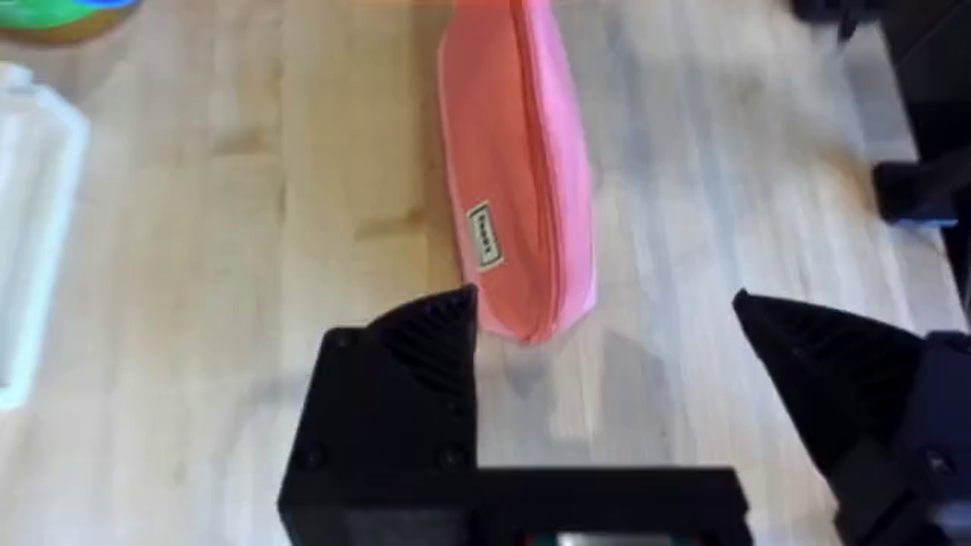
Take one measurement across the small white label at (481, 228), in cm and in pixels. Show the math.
True span ≈ 3.7 cm
Endpoints: (475, 206), (492, 267)
Apparent span = sqrt((492 - 475)^2 + (267 - 206)^2) = 63 px
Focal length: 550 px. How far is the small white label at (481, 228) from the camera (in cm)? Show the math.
Distance from the camera = focal length * true span / apparent span = 550 * 3.7 / 63 = 32.3 cm
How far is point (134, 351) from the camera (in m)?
0.33
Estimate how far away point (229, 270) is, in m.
0.34
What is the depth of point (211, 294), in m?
0.34
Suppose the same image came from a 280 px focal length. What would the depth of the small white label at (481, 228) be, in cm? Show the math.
Distance from the camera = focal length * true span / apparent span = 280 * 3.7 / 63 = 16.4 cm
